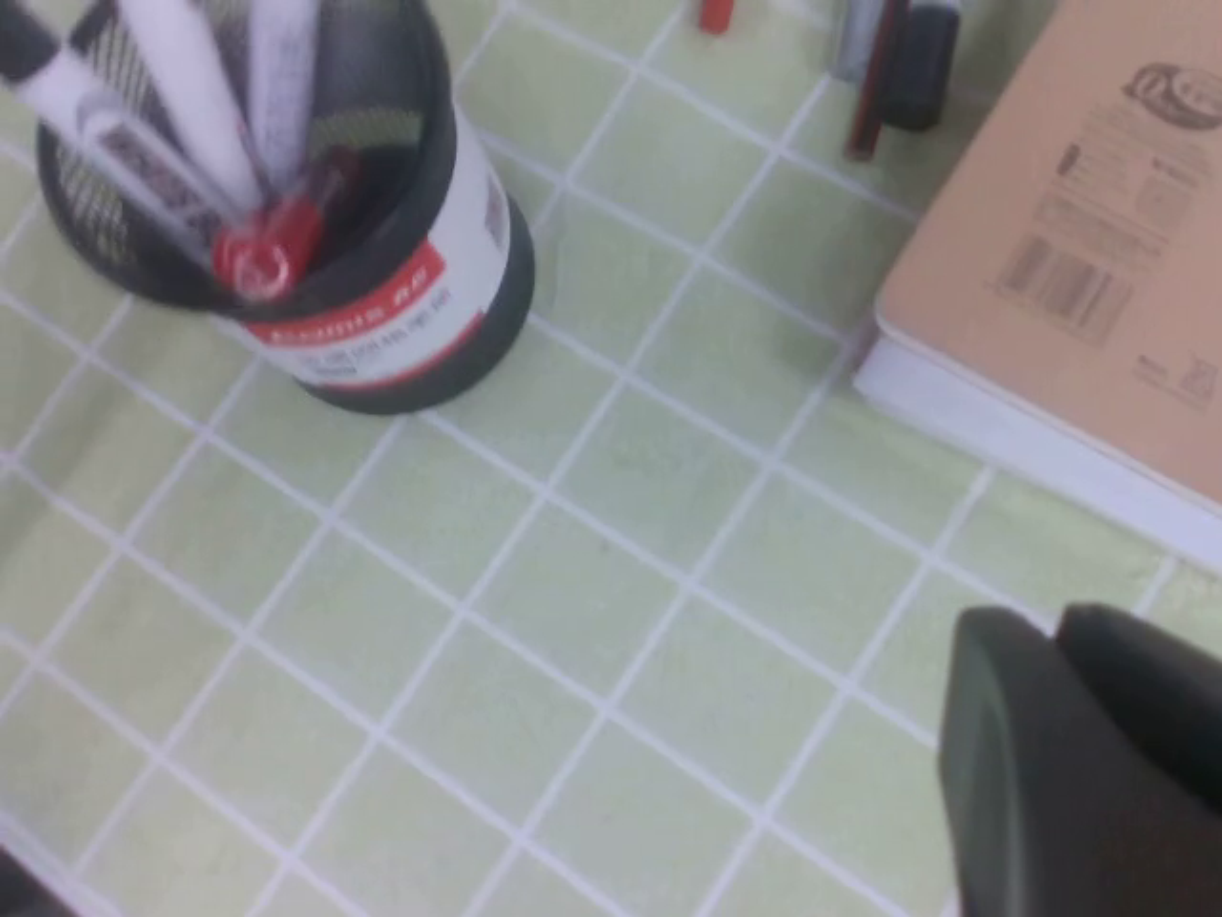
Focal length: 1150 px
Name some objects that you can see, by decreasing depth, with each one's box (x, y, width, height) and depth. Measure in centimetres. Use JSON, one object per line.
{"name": "gray pen", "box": [831, 0, 55, 86], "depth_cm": 32.4}
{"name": "black mesh pen holder", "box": [36, 0, 413, 313], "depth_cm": 27.6}
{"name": "brown notebook", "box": [859, 0, 363, 569], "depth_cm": 27.1}
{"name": "white marker", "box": [248, 0, 73, 195], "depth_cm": 25.2}
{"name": "white marker", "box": [116, 0, 147, 214], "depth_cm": 24.4}
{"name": "red marker", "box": [214, 147, 145, 155], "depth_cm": 23.4}
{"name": "white marker", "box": [0, 0, 242, 267], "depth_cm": 22.9}

